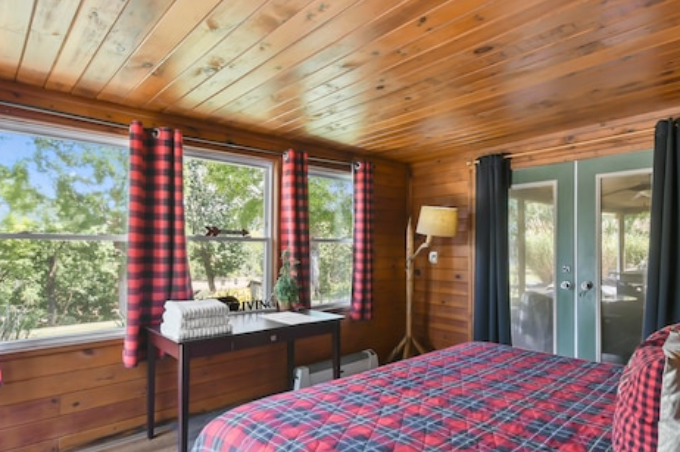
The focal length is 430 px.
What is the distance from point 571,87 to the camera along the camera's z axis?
2534 mm

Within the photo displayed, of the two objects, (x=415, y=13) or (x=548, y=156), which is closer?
(x=415, y=13)

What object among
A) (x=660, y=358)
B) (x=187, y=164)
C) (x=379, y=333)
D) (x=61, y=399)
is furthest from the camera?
(x=379, y=333)

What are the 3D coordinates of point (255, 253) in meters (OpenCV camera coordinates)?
(-0.70, 0.24, 3.59)

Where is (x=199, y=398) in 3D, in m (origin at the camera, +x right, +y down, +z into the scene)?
(-1.04, 1.29, 3.16)

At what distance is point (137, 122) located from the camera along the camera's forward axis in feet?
9.50

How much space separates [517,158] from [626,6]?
2.16 m

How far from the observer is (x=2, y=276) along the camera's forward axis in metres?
2.60

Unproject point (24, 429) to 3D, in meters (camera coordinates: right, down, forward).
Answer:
(-1.85, 1.20, 2.52)

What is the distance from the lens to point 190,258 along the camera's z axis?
3.23 m

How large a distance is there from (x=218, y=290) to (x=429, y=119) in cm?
207

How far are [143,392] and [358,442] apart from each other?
2.22 metres

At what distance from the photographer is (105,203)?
2.94 metres

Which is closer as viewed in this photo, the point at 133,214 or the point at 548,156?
the point at 133,214

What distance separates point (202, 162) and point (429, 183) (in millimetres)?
2304

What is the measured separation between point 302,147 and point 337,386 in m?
2.48

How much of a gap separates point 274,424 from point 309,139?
2.76 m

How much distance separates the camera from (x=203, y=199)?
3.34m

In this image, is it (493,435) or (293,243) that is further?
(293,243)

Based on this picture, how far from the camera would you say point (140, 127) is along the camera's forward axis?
9.53 ft

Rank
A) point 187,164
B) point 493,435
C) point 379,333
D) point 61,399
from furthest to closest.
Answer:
1. point 379,333
2. point 187,164
3. point 61,399
4. point 493,435

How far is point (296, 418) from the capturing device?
1490 mm

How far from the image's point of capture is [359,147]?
412cm
